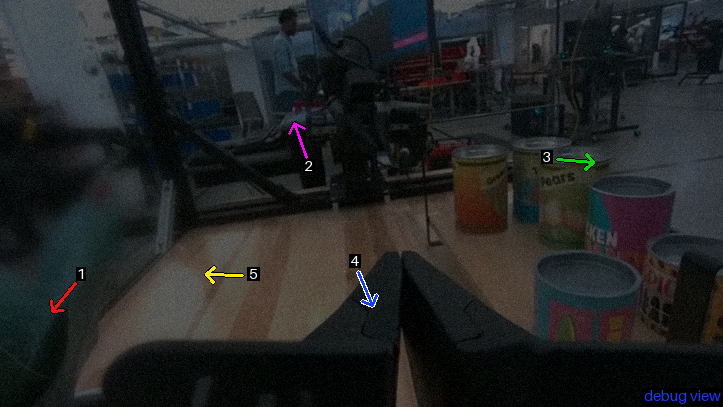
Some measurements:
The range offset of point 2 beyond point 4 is 104.0 cm.
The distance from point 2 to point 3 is 89.5 cm.
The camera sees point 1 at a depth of 19.1 cm.
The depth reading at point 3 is 36.2 cm.
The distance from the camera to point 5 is 56.6 cm.
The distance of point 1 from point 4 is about 20.9 cm.
